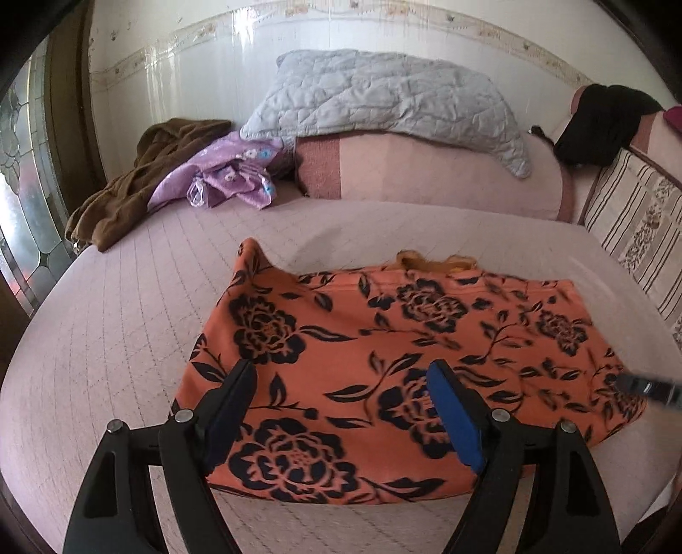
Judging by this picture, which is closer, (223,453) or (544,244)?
(223,453)

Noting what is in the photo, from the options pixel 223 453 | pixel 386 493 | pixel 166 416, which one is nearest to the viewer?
pixel 223 453

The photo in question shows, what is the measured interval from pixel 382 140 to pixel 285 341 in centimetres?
45.9

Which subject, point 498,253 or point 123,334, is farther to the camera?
point 498,253

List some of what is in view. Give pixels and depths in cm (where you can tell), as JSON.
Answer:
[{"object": "brown garment", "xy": [141, 183], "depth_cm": 42.6}, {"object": "striped headboard", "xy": [640, 222]}, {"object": "grey quilted pillow", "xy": [384, 98], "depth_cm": 38.4}, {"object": "pink bolster", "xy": [426, 171], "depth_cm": 50.3}, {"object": "purple flowered garment", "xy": [230, 175], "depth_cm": 42.2}, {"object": "black garment", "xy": [605, 124]}]

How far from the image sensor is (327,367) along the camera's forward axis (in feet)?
0.653

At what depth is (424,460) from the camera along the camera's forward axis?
130 mm

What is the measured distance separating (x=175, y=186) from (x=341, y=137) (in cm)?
35.7

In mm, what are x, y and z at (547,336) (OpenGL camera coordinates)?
(227, -48, -218)

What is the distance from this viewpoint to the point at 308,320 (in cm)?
24.0

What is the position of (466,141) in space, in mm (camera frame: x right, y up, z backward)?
(264, 317, -436)

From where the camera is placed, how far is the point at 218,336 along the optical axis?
0.625 ft

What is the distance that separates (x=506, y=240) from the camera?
0.418 meters

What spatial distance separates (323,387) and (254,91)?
2.814 feet

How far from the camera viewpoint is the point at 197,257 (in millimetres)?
350

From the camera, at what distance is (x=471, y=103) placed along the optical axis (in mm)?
386

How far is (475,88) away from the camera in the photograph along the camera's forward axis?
16.02 inches

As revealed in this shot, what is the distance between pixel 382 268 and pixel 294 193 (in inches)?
13.24
